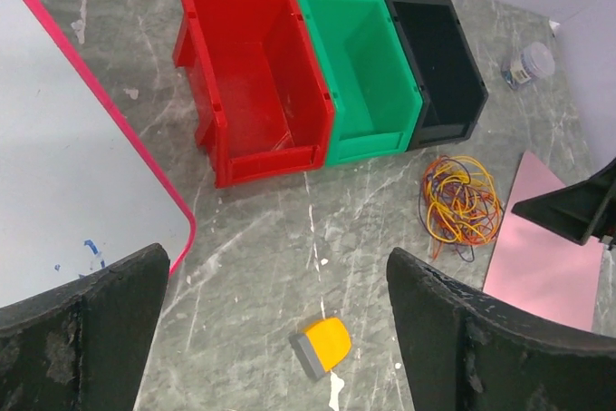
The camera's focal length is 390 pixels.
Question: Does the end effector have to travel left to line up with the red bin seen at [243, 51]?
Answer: Yes.

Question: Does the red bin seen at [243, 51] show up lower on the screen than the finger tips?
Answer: No.

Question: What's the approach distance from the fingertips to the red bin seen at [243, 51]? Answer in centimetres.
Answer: Still 33.9 centimetres.

